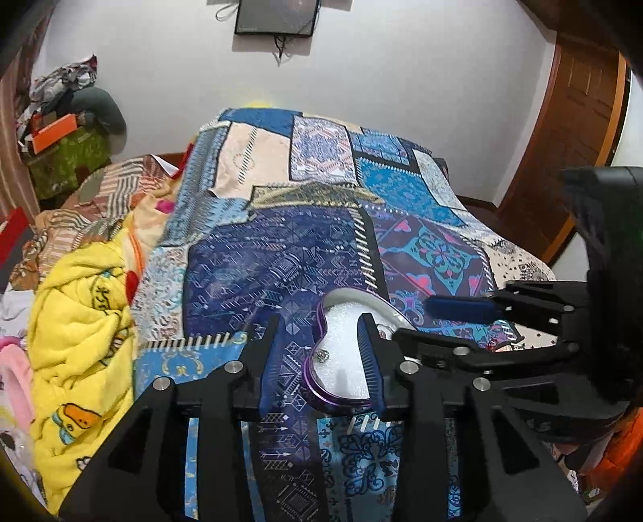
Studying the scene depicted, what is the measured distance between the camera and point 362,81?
1.123 meters

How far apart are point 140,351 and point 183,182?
1.149ft

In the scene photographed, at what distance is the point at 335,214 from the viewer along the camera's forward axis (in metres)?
0.306

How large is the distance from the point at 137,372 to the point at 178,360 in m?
0.084

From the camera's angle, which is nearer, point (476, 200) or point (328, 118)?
point (328, 118)

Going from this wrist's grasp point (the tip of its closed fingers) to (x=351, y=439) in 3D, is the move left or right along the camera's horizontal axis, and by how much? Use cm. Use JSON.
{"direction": "right", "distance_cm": 2.0}

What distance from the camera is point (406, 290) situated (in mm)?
260

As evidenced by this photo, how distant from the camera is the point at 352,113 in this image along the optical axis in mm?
1265

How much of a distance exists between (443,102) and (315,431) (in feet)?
5.808

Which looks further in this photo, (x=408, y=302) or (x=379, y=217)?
(x=379, y=217)

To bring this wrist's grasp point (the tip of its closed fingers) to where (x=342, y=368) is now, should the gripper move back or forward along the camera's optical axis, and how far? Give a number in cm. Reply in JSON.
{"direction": "forward", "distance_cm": 3.3}

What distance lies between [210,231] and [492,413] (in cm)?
30.0

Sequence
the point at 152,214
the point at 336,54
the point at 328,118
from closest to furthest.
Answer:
the point at 152,214 < the point at 328,118 < the point at 336,54

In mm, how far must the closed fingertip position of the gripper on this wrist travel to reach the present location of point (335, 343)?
57

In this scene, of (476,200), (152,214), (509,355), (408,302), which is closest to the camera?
(509,355)

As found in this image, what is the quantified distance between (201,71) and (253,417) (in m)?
1.489

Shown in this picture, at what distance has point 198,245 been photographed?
248 millimetres

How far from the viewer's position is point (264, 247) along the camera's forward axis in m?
0.254

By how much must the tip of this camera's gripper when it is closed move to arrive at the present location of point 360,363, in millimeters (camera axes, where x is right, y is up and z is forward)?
(28, -42, 38)

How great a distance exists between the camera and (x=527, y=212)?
4.851ft

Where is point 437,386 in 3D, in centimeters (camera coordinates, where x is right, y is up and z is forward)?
(3.6, -4.1, 6.5)

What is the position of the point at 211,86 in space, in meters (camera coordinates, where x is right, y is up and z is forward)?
(-0.602, 0.934, 0.993)

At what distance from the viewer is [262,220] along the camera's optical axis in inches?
11.04

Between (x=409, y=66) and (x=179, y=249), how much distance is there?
153.6 centimetres

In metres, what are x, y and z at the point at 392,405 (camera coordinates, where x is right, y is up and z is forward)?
(0.021, -0.044, 0.063)

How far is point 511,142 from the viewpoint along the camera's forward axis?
4.804ft

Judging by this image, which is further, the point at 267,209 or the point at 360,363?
the point at 267,209
